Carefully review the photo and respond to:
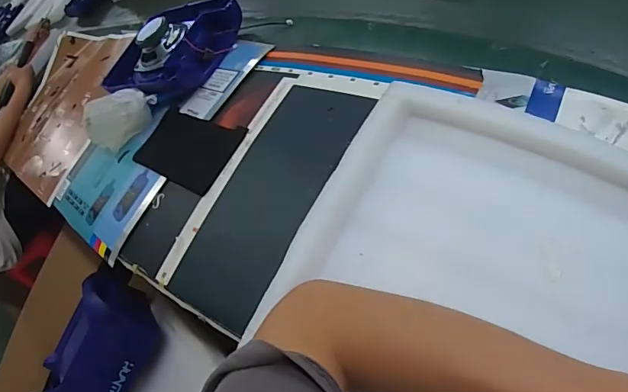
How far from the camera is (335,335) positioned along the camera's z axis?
291 mm

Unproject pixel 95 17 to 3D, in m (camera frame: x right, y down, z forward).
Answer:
(-0.681, -0.588, 1.272)

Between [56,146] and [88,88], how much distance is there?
143mm

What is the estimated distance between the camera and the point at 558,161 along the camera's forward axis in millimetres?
349

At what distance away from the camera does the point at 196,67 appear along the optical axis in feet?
2.18

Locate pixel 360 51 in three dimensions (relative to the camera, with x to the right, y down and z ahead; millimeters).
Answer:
(52, -181, 558)

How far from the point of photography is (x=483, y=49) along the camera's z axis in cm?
48.1

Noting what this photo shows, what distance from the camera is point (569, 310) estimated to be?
0.30 m

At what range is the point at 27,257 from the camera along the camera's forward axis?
1579mm

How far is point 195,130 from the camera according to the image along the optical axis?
78.5 cm

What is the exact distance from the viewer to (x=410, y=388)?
0.888 ft

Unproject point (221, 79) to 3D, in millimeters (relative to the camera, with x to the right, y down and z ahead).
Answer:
(-132, -169, 647)

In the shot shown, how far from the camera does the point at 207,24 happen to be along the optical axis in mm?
686
